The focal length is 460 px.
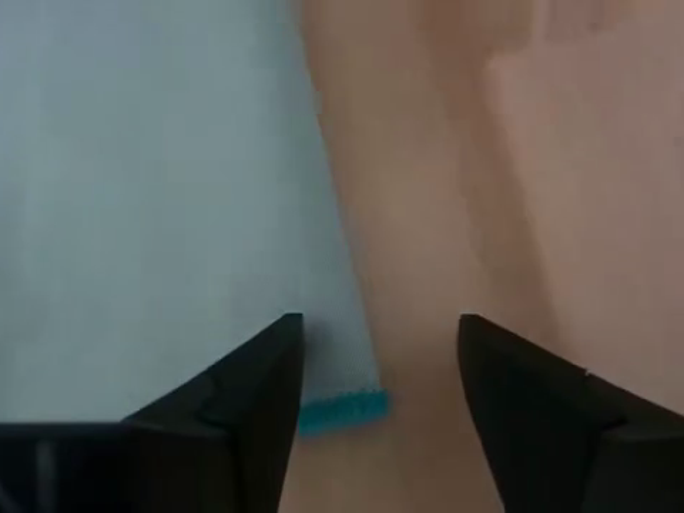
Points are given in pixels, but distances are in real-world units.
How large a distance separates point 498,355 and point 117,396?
97mm

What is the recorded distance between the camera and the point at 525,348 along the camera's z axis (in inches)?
3.33

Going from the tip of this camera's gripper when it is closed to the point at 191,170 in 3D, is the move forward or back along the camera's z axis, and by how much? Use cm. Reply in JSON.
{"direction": "forward", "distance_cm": 2.8}

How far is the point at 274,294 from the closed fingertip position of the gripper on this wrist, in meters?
0.034

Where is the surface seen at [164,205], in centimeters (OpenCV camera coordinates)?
(-5.2, -1.5, 13.6)

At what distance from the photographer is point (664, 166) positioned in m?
0.114

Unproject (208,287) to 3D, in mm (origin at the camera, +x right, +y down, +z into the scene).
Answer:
(-36, 8, 125)

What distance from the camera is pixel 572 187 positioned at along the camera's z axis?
0.117 m

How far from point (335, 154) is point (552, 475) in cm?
9.4

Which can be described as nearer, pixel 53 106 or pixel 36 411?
pixel 36 411

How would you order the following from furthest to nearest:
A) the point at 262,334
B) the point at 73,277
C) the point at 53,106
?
the point at 53,106, the point at 73,277, the point at 262,334

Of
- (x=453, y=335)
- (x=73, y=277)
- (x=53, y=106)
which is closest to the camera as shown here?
(x=453, y=335)

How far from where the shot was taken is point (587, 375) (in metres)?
0.073

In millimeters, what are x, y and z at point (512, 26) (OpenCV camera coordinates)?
(49, -67, 133)

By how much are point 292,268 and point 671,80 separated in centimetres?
11.2

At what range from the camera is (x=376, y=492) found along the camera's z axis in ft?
0.347

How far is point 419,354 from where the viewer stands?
0.113 metres

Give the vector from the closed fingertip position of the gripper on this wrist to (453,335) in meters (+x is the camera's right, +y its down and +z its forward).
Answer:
(0.016, -0.001, 0.003)

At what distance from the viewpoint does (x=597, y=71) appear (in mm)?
124

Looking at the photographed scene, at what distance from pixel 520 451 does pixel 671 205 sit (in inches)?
3.02

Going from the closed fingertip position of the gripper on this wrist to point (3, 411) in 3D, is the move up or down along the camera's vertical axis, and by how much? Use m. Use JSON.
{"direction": "down", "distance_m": 0.022}

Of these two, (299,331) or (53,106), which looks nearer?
(299,331)

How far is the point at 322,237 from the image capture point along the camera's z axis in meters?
0.124

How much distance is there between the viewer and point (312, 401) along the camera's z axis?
11.4cm

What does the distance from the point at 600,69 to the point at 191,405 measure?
0.131m

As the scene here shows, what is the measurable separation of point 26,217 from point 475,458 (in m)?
0.146
